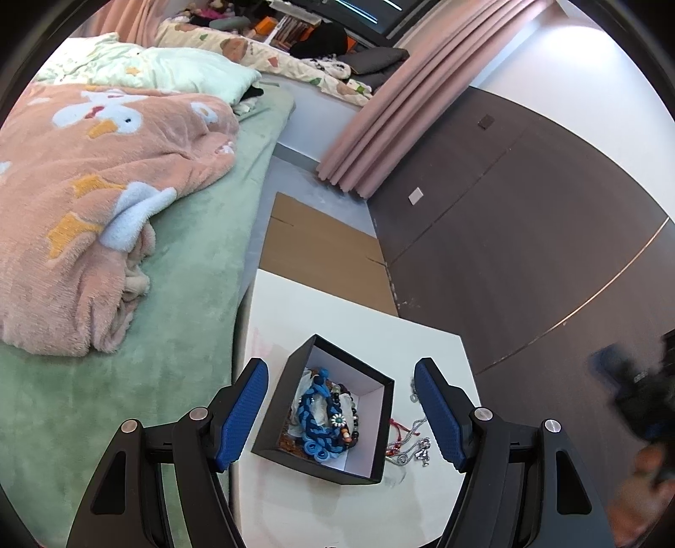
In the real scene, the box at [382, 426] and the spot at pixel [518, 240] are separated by 88 cm, point to point.
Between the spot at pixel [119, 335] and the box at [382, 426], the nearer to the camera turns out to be the spot at pixel [119, 335].
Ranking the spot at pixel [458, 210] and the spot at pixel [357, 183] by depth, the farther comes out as the spot at pixel [357, 183].
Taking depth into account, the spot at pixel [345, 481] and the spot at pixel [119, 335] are 25 cm apart.
